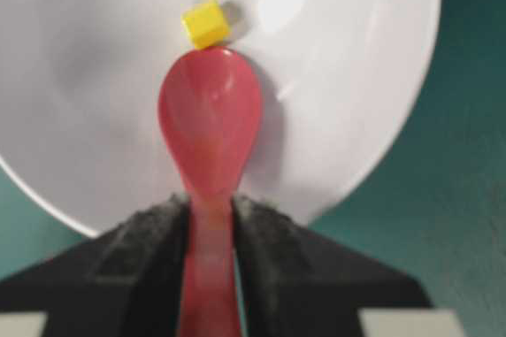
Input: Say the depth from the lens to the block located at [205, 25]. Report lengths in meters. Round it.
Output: 0.20 meters
